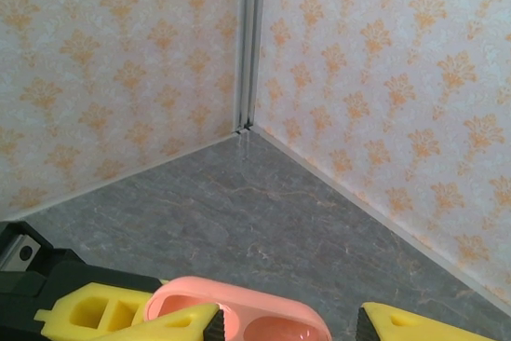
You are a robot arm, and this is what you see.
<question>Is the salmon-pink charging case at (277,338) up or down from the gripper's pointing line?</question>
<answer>Down.</answer>
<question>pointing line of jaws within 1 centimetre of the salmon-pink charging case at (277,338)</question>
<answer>No.</answer>
